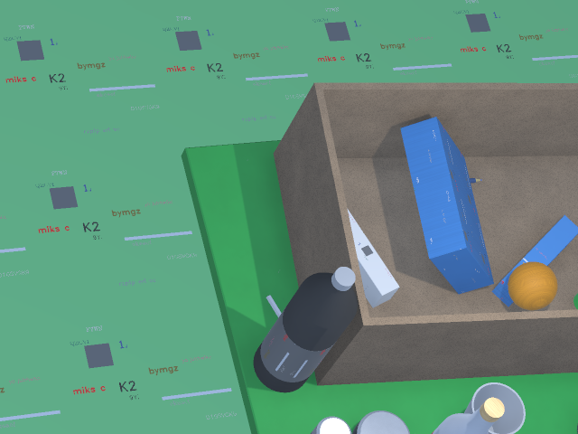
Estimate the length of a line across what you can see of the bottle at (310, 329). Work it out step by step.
Real span ≈ 8.7 cm
Edge pixels: (284, 309), (332, 346)
Span in pixels = √((332 - 284)² + (346 - 309)²) = 61 px
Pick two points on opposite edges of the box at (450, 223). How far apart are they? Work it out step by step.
Real span ≈ 27.8 cm
Edge pixels: (426, 120), (466, 291)
Span in pixels = √((466 - 426)² + (291 - 120)²) = 176 px
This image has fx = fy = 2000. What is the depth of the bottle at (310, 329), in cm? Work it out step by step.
Depth = focal length × real span / span in pixels = 2000 × 8.7 / 61 = 285.2 cm
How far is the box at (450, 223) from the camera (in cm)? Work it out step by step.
Depth = focal length × real span / span in pixels = 2000 × 27.8 / 176 = 315.9 cm
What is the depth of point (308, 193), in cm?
303.4
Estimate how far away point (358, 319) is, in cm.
284.9
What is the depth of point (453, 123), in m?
3.172
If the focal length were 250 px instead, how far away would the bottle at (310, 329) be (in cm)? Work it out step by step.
Depth = focal length × real span / span in pixels = 250 × 8.7 / 61 = 35.7 cm
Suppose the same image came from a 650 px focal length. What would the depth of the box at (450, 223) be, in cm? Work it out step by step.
Depth = focal length × real span / span in pixels = 650 × 27.8 / 176 = 102.7 cm
